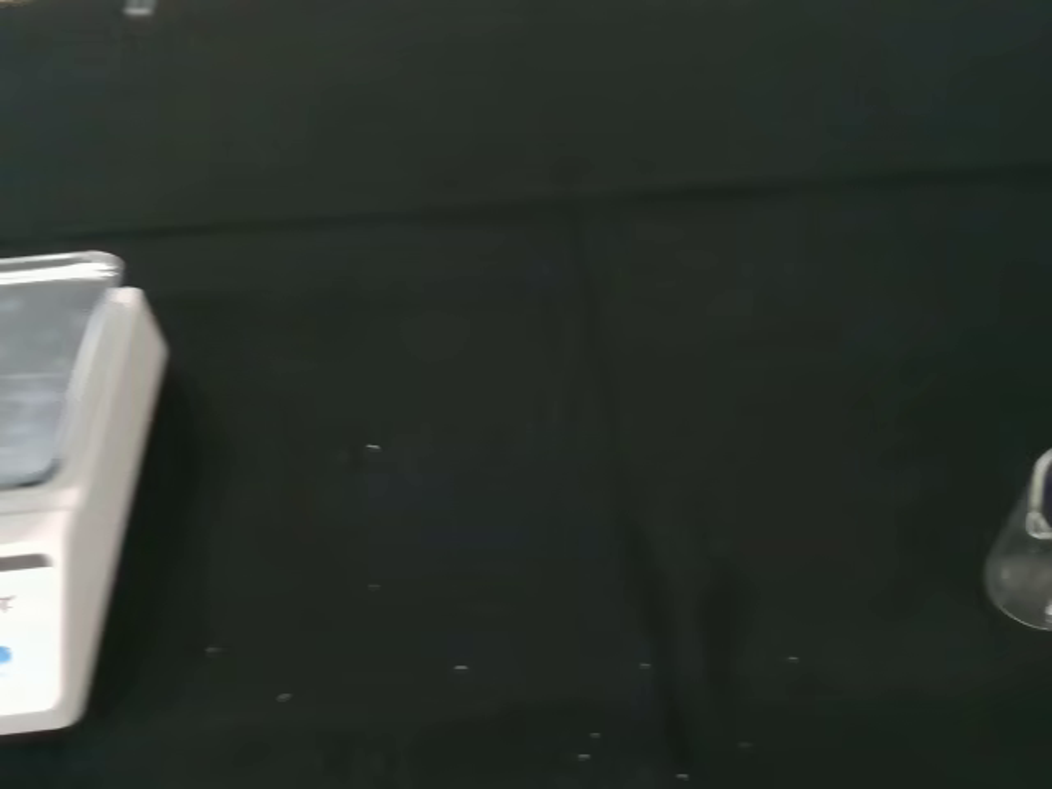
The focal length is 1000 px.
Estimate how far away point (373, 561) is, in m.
0.504
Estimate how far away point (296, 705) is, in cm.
45.6
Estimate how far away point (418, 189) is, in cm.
70.3
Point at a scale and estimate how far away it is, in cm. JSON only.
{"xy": [66, 493], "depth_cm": 45.7}
